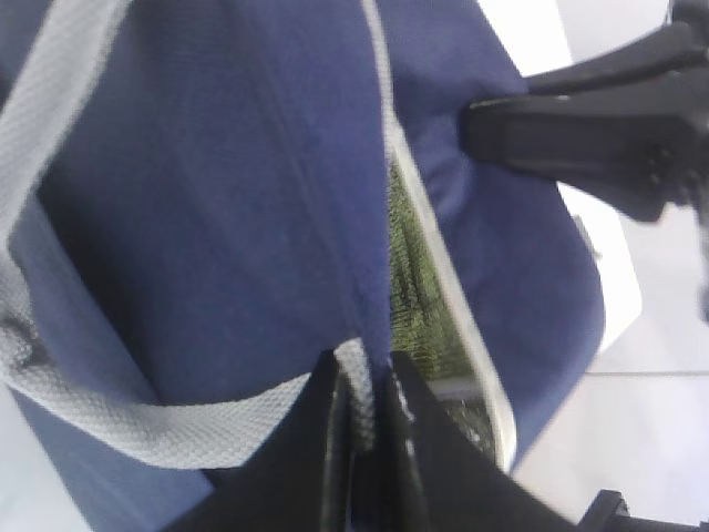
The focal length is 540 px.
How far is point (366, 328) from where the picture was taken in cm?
10.8

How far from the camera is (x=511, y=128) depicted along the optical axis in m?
0.186

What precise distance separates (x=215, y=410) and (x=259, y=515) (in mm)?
78

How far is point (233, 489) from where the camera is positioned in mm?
69

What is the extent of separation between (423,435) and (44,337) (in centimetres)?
11.0

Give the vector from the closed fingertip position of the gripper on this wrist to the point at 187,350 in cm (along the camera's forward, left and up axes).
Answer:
(1.8, 4.4, 0.6)

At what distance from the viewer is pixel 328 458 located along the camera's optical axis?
0.078 meters

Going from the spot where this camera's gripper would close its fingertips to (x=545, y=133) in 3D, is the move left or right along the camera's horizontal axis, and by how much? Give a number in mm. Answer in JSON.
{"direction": "right", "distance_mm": 63}

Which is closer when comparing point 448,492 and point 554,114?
point 448,492

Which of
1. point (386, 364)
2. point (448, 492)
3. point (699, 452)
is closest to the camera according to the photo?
point (448, 492)

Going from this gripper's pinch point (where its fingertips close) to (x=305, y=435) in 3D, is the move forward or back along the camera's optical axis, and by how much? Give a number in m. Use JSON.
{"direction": "back", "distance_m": 0.037}

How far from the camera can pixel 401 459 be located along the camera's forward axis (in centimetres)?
7.8

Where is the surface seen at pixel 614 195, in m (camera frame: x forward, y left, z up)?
(0.194, -0.092, 0.018)

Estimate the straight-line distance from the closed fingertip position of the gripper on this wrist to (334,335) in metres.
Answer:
0.015

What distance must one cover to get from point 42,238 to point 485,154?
14.1 cm

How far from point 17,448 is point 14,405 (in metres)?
0.019

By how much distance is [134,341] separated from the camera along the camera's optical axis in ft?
0.475

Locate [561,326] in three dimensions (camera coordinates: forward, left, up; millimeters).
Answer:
(198, -75, -28)

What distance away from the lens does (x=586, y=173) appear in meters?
0.193

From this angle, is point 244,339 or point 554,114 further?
point 554,114

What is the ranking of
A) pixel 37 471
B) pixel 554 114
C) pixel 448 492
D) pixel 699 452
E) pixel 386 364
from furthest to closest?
1. pixel 699 452
2. pixel 37 471
3. pixel 554 114
4. pixel 386 364
5. pixel 448 492

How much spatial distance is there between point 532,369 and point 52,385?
0.154 metres

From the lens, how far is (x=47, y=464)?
0.255 metres

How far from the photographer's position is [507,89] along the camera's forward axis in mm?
191

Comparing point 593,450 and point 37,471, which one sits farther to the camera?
point 593,450

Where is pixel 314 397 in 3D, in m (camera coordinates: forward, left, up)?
(0.094, 0.007, -0.026)
